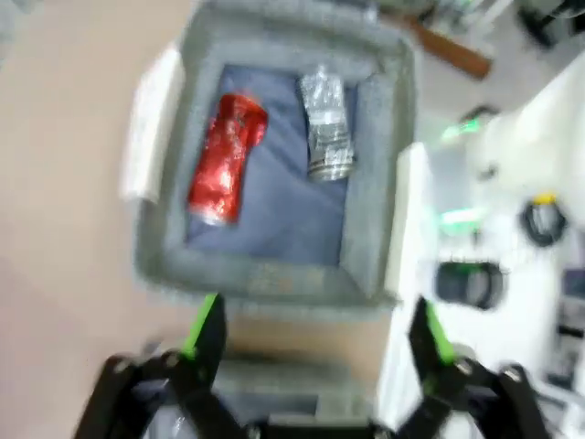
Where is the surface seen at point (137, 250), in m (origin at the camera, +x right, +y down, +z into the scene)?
(-0.116, 0.019, 0.230)

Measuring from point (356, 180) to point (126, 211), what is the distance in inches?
9.74

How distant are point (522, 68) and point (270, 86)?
193.1cm

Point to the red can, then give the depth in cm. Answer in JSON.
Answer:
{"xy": [226, 158], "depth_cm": 29.2}

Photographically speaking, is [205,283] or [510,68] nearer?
[205,283]

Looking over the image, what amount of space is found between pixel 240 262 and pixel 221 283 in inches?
1.29

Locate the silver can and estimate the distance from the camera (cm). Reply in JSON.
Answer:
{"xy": [328, 123], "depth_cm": 32.9}

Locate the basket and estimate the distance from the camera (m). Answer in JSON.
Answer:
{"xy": [275, 279], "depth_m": 0.316}

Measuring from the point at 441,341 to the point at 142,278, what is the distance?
0.201m

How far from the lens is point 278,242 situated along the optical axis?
1.102 ft

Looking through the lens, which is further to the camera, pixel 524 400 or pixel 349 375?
pixel 349 375

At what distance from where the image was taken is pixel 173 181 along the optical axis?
30.8 centimetres

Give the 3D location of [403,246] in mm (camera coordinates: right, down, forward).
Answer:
(92, 18, 265)

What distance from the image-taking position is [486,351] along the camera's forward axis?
52.7 centimetres

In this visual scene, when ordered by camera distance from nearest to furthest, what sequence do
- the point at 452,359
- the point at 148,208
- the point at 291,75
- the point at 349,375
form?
the point at 452,359, the point at 148,208, the point at 349,375, the point at 291,75

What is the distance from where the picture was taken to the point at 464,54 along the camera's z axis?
4.439ft

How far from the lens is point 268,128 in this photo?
342 millimetres

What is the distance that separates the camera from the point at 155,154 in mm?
238

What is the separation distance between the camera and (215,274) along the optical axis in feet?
0.995

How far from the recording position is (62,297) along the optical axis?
0.988 ft
